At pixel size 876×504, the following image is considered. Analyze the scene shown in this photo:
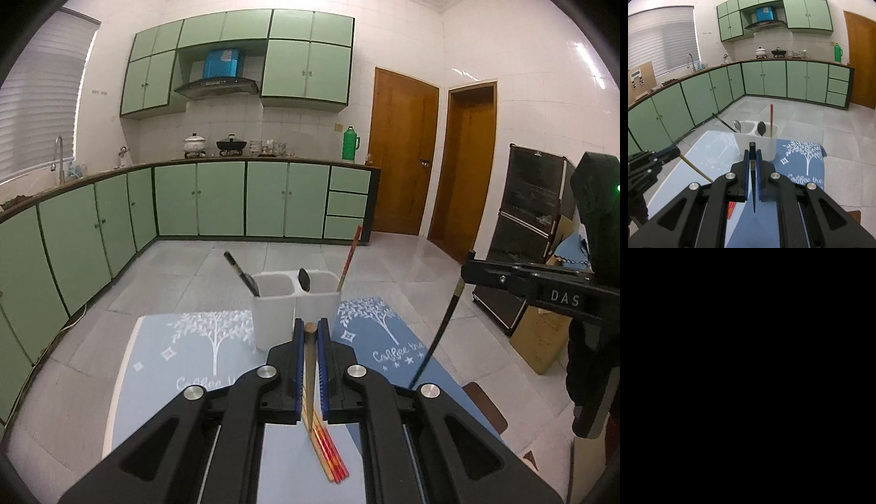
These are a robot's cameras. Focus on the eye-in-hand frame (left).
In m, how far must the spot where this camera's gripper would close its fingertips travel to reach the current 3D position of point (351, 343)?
0.33

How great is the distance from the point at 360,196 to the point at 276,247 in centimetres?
89.1

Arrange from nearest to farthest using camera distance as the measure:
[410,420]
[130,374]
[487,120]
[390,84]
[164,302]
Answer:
[410,420], [130,374], [164,302], [487,120], [390,84]

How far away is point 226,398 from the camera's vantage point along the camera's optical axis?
0.07 meters

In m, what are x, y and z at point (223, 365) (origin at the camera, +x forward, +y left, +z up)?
(0.349, 0.143, -0.168)

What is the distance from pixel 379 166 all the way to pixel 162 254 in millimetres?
2421

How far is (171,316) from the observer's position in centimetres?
42.9

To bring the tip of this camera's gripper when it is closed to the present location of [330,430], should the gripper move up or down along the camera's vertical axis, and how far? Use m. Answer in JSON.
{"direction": "down", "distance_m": 0.193}

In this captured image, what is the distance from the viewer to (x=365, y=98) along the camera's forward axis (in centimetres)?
211.1

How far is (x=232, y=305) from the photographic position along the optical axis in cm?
129.6

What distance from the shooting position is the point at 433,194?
2591 millimetres

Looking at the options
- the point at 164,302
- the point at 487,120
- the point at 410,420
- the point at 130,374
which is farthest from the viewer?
the point at 487,120

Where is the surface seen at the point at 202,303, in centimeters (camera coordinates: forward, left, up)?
(127.8, 62.8, -23.7)

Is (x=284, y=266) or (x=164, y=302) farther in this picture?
(x=284, y=266)

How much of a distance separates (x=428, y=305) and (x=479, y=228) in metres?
1.15

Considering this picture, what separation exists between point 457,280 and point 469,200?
3.278 feet

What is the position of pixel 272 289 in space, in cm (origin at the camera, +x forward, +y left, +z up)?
(39.4, 6.2, -4.3)

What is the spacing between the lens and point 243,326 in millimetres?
442

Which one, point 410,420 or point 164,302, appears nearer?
point 410,420

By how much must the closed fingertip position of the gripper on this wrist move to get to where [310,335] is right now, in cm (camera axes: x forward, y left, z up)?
(-1.5, -0.1, -0.1)

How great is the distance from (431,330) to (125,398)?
4.667 feet

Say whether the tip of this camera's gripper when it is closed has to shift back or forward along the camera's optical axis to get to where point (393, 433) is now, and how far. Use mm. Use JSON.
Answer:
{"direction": "back", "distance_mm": 81}

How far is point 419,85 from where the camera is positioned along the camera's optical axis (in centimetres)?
203.3

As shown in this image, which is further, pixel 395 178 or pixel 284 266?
pixel 395 178

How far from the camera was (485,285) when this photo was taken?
143mm

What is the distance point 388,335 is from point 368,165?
194.9 centimetres

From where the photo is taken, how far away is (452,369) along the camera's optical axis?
0.96m
